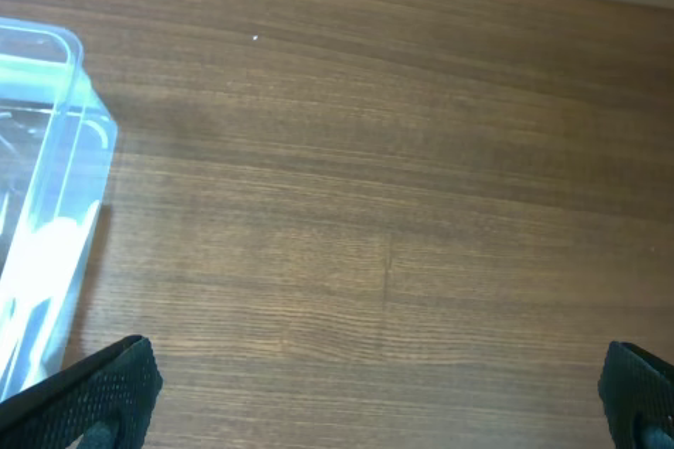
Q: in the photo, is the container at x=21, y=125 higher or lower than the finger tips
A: higher
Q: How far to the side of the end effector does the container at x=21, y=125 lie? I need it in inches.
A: 11 in left
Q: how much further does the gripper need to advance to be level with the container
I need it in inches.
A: 11 in
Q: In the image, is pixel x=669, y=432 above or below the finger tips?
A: below
